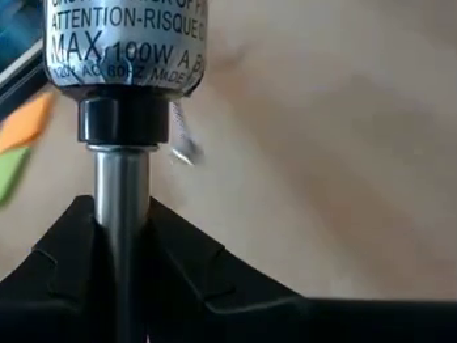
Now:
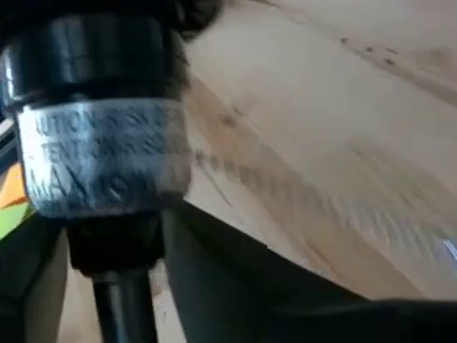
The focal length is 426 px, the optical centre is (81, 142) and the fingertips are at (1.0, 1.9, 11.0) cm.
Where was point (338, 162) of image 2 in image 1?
[334, 98]
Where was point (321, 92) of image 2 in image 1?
[324, 34]
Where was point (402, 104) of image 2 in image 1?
[405, 44]
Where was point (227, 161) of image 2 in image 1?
[224, 99]
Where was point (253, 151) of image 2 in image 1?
[251, 89]
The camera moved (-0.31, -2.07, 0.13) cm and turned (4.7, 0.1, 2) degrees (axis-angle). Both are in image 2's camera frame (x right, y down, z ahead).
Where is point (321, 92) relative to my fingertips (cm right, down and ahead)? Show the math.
Match in image 1: (324, 34)
Lens distortion: small
Corrected for the turn = (324, 34) rotated by (-4.7, -0.1, -2) degrees = (315, 62)
Disparity in y = 62 - 92 = -30 px
Pixels from centre = 62 - 142 = -80 px
Depth = (focal length * move down - pixels from centre * move ahead) / disparity = (426 * (-2.07) - (-80) * 0.13) / (-30) = (-881.82 - (-10.4)) / (-30) = -871.42 / (-30) = 29.0 cm
Right of the camera ~ 16.5 cm
Down from the camera ~ -3.5 cm
Offset = (right, down, depth) - fingertips = (16.5, -3.5, 29.0) - (1.0, 1.9, 11.0) = (15.5, -5.4, 18.0) cm
Would closing now pinch that exact spot? no
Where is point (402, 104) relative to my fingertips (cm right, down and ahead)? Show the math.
Match in image 1: (405, 44)
Lens distortion: small
Corrected for the turn = (405, 44) rotated by (-4.7, -0.1, -2) degrees = (396, 69)
Disparity in y = 69 - 104 = -35 px
Pixels from centre = 69 - 142 = -73 px
Depth = (focal length * move down - pixels from centre * move ahead) / disparity = (426 * (-2.07) - (-73) * 0.13) / (-35) = (-881.82 - (-9.49)) / (-35) = -872.33 / (-35) = 24.9 cm
Right of the camera ~ 19.1 cm
Down from the camera ~ -2.3 cm
Offset = (right, down, depth) - fingertips = (19.1, -2.3, 24.9) - (1.0, 1.9, 11.0) = (18.1, -4.2, 13.9) cm
Would closing now pinch that exact spot? no
